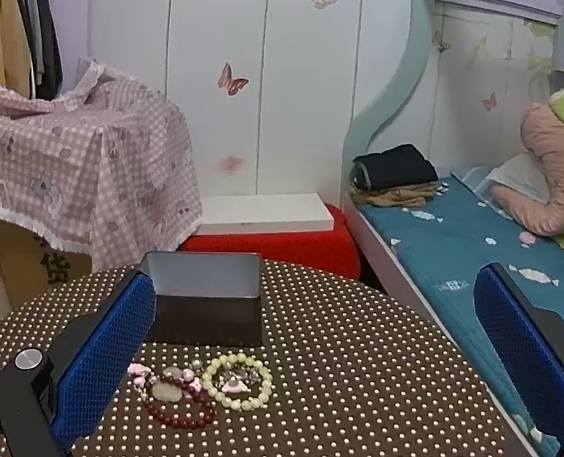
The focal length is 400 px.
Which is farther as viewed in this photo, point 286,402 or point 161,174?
point 161,174

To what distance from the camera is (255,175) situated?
176.5 cm

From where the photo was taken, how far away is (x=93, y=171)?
0.903 m

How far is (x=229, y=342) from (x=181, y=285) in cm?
8.2

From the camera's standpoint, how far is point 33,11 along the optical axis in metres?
1.108

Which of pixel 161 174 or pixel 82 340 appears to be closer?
pixel 82 340

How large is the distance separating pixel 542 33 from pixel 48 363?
91.02 inches

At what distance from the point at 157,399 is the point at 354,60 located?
1.588m

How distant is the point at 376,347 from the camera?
1.420 ft

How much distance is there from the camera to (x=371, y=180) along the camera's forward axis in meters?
1.527

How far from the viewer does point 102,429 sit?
12.25 inches

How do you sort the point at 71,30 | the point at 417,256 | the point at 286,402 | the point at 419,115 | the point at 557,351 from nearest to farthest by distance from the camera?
the point at 557,351
the point at 286,402
the point at 417,256
the point at 71,30
the point at 419,115

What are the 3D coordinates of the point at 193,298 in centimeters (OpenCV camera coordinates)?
(-9.1, 7.4, 40.6)

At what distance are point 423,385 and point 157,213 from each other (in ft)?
3.578

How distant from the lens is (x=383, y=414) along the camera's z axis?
0.342m

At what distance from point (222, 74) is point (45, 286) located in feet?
3.528

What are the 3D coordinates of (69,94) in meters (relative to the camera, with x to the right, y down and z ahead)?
(-0.830, -0.478, 1.324)

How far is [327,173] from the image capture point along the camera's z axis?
1.801 metres

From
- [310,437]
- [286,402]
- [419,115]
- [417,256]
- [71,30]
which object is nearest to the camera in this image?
[310,437]

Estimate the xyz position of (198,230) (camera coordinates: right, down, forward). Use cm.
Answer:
(-31.3, 1.1, 149.4)

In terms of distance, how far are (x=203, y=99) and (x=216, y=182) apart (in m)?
0.372

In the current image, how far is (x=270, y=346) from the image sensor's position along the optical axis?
43.9cm
